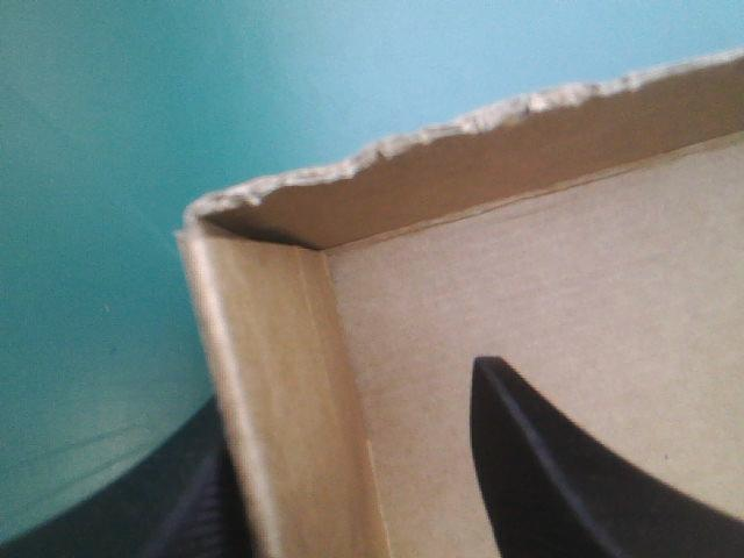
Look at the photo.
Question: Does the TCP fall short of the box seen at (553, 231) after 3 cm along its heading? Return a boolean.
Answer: true

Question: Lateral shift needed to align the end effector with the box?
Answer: right by 5.5 cm

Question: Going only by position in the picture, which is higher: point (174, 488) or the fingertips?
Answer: the fingertips

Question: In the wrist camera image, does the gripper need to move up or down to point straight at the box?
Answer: up

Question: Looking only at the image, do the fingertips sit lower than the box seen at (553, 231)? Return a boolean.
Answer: true

